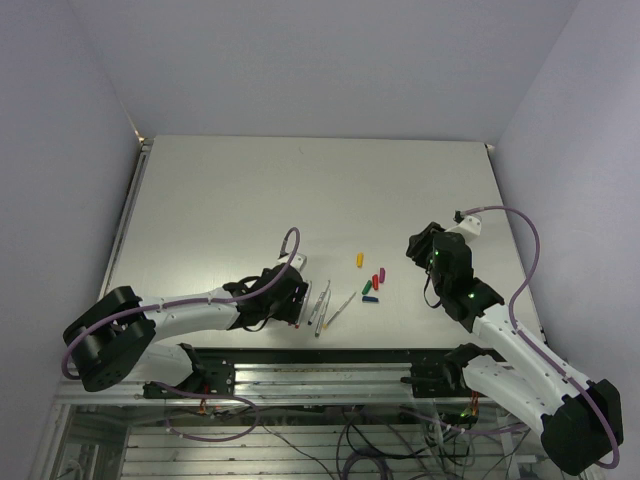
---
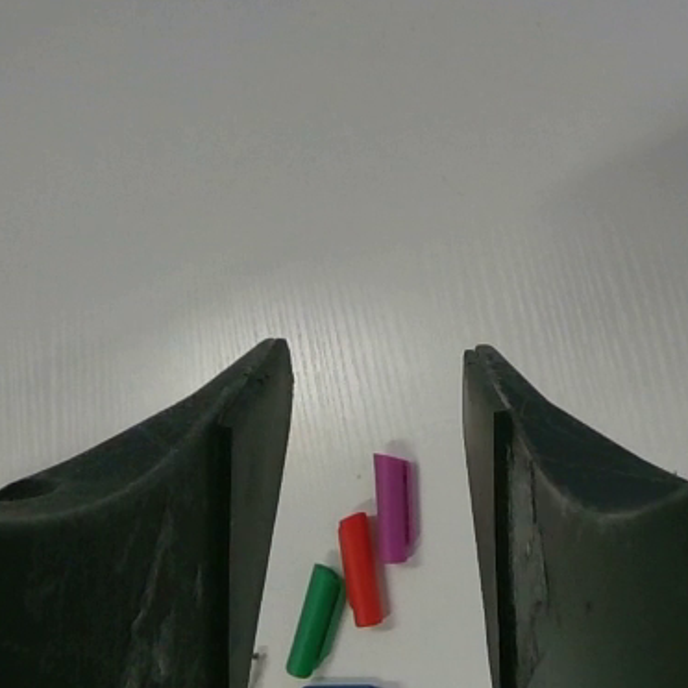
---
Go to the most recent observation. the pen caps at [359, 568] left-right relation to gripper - left
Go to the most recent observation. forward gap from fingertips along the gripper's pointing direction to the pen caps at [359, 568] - 0.8 cm
